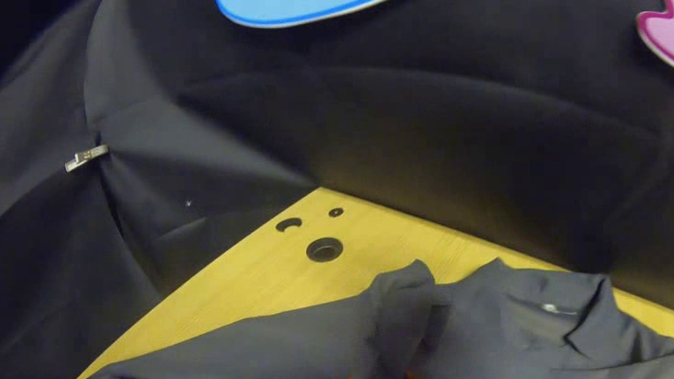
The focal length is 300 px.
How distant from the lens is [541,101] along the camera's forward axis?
0.624 ft

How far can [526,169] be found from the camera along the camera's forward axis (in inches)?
9.76

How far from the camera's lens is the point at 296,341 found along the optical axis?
26.9 centimetres

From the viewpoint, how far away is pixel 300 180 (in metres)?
0.568

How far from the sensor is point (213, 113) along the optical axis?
1.734ft

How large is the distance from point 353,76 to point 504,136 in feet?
0.538

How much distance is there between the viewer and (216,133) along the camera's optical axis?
0.559 metres

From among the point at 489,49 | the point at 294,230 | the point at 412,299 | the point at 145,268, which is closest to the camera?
the point at 489,49

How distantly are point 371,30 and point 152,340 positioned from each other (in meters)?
0.503

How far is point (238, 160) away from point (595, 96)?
571 mm

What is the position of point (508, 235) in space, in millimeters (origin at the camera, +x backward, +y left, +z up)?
(-332, -222, -61)

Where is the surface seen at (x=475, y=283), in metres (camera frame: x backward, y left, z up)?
(-0.293, -0.158, -0.118)

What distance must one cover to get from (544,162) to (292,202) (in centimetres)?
47.5

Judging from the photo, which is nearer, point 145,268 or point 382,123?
point 382,123

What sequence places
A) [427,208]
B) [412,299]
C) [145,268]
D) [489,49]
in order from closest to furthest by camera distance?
[489,49] < [412,299] < [427,208] < [145,268]

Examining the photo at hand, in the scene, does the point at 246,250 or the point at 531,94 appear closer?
the point at 531,94

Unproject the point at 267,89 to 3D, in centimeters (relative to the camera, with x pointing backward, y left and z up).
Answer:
(-38.8, 10.1, 16.2)

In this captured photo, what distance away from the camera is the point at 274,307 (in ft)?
1.102

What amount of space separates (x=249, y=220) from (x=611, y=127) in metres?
0.657

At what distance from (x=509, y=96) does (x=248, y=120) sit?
40.8 centimetres

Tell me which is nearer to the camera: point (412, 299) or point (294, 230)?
point (412, 299)

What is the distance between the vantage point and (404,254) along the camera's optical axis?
0.382 metres

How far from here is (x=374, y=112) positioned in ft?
1.053
